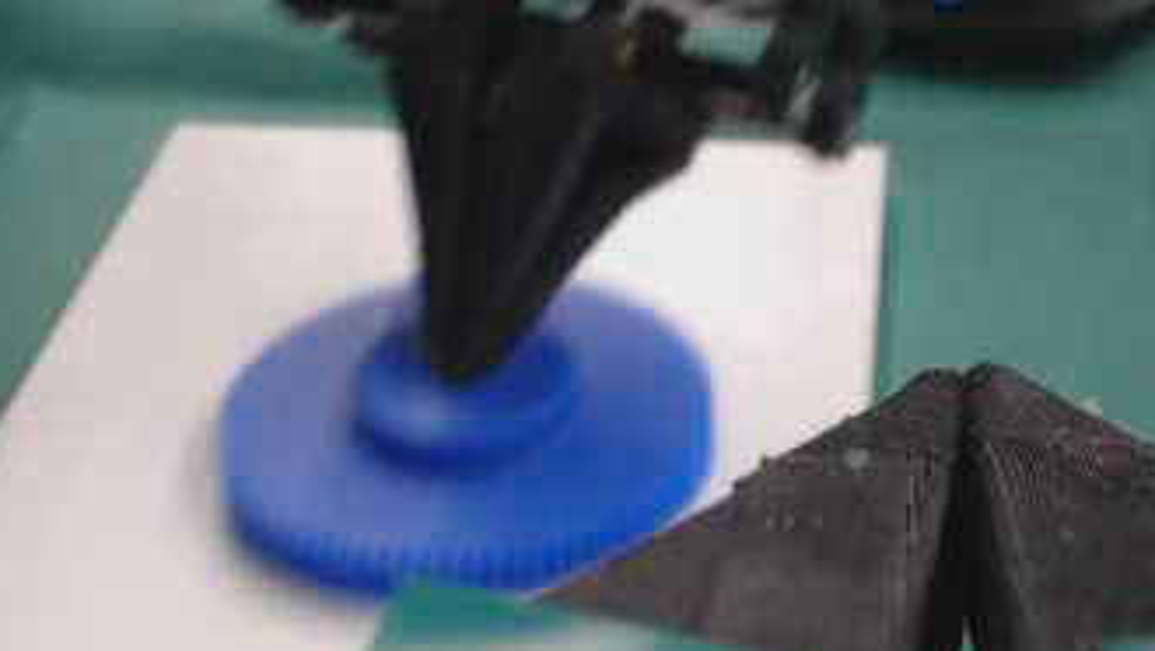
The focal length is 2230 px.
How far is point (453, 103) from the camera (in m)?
0.500
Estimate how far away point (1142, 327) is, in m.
0.603
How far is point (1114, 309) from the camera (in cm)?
61.0
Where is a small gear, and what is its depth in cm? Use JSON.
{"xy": [621, 456], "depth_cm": 52.4}
